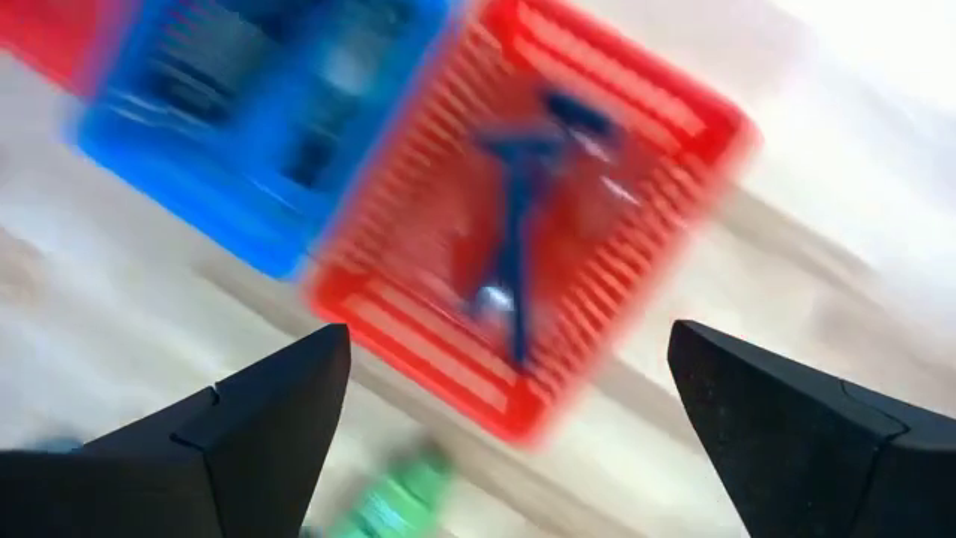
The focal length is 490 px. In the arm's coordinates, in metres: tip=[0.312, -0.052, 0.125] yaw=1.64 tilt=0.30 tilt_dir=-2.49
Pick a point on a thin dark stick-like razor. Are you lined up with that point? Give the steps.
Thin dark stick-like razor: pixel (514, 245)
Going straight down, the gripper lands at: (541, 275)
Gap right in the image: about -0.013 m
Gap up in the image: about 0.015 m
Image right, in the arm's axes = (cos(yaw), sin(yaw)) = (cos(1.64), sin(1.64)) = (-0.069, 0.998)
Image up, in the arm's axes = (-sin(yaw), cos(yaw)) = (-0.998, -0.069)
Move = gap right * image right + gap up * image up = -0.013 * (-0.069, 0.998) + 0.015 * (-0.998, -0.069) = (-0.014, -0.014) m
New position = tip + move = (0.312, -0.052) + (-0.014, -0.014) = (0.298, -0.066) m
Length of the move = sqrt((-0.014)^2 + (-0.014)^2) = 0.01980 m
Lined up (within 0.02 m)? 0.01980 < 0.02, so yes
